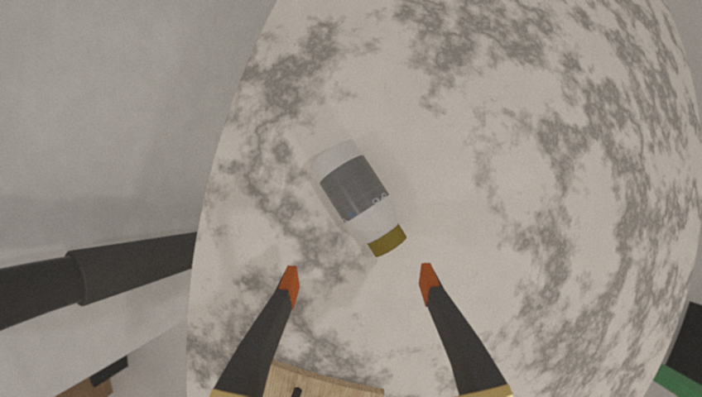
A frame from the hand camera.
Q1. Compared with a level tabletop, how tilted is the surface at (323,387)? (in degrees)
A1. Approx. 0°.

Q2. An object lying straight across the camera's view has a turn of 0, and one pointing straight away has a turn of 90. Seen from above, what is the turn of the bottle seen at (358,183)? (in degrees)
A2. Approx. 57°.

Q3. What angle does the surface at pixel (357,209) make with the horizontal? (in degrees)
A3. Approx. 16°.

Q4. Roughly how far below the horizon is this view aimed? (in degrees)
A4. Approx. 86°.

